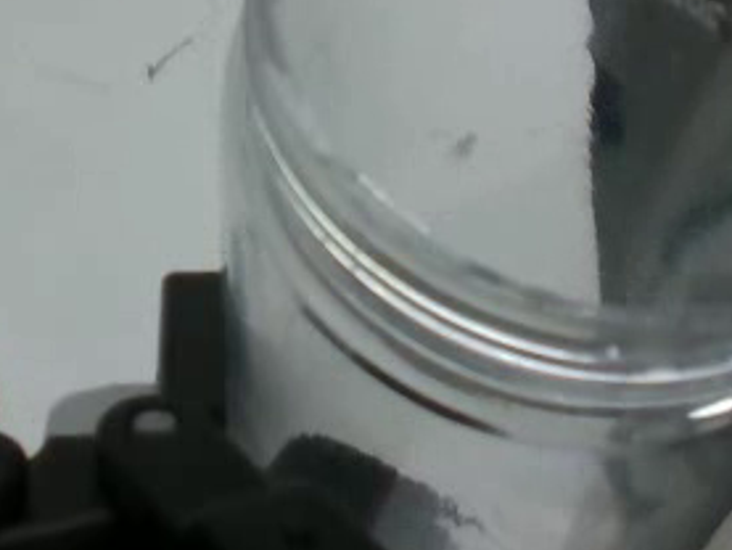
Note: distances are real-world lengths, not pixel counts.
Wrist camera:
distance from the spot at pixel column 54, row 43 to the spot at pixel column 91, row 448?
about 0.39m
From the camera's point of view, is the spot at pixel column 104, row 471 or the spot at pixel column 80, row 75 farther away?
the spot at pixel column 80, row 75
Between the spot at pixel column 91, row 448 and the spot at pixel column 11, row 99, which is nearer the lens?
the spot at pixel column 91, row 448
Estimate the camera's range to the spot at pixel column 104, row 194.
about 0.49m
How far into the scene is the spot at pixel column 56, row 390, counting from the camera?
about 0.46m
